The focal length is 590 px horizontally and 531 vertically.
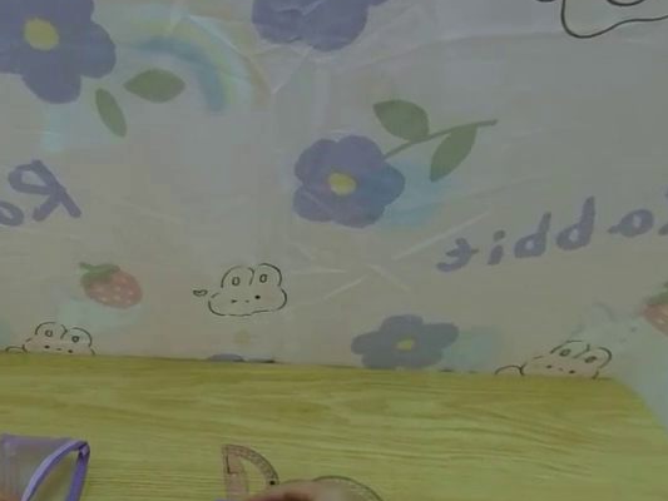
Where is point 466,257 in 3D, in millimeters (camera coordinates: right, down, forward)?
(126, 9, 648)

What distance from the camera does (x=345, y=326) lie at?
27.89 inches

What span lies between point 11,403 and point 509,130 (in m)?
0.597

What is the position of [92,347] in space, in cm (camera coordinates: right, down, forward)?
(-30.0, 13.8, 69.5)

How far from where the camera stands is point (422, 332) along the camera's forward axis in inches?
28.89

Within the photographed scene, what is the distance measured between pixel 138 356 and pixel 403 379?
0.331 meters

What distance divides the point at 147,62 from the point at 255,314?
1.120 feet

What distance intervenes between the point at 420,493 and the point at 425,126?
396 millimetres

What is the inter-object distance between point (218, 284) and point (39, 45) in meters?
0.320

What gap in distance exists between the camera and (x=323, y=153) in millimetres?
558

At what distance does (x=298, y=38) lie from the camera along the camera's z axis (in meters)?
0.476

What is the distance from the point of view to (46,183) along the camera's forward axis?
20.63 inches

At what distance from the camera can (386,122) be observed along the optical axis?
53.9 centimetres

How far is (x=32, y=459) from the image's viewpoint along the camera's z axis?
1.800 feet

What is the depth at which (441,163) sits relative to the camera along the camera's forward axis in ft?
1.892

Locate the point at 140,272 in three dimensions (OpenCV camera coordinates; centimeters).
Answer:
(-20.9, 2.7, 61.8)

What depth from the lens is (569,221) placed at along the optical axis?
65.6 cm

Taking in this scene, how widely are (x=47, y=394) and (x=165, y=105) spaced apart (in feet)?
1.339
